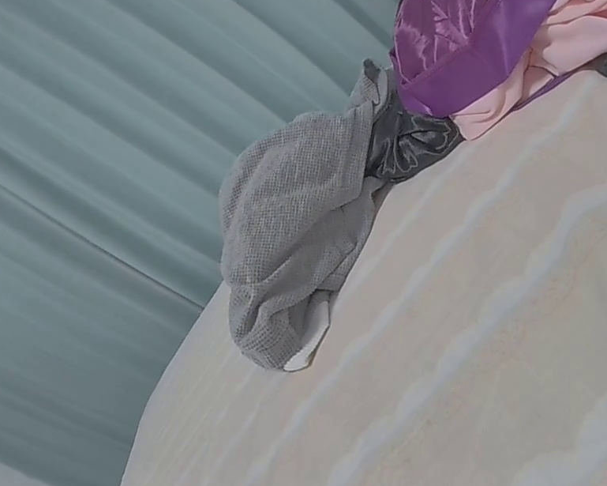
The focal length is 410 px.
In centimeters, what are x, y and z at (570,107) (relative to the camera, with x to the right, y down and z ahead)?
(14.5, -8.7, 20.5)

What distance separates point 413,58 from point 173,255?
1.471m

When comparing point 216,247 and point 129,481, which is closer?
point 129,481

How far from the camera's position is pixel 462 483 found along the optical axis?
0.113 metres

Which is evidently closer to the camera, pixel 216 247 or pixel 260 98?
pixel 260 98

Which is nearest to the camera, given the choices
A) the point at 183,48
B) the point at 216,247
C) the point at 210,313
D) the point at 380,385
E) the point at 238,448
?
the point at 380,385

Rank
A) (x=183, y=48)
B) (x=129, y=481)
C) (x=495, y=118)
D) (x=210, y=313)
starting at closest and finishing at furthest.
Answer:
1. (x=495, y=118)
2. (x=129, y=481)
3. (x=210, y=313)
4. (x=183, y=48)

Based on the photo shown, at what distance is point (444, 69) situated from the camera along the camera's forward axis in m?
0.275

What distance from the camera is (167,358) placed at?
1828mm

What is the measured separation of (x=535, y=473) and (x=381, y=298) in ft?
0.551

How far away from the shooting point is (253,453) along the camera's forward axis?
287 millimetres

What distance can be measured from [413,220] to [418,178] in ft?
0.214

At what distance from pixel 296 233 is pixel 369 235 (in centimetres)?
6.3

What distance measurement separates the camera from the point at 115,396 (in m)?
1.911

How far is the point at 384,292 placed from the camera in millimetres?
258

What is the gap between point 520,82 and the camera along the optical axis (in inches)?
10.05

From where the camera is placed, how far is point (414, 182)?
0.343 meters

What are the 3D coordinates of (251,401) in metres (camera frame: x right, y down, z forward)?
(-0.052, 0.140, 0.361)

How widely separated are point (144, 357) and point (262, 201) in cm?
170.0

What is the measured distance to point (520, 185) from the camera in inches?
7.79

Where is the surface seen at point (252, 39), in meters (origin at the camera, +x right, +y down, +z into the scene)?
(-0.190, -0.676, 1.391)

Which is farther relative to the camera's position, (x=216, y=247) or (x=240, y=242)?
(x=216, y=247)

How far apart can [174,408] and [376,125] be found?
662 mm
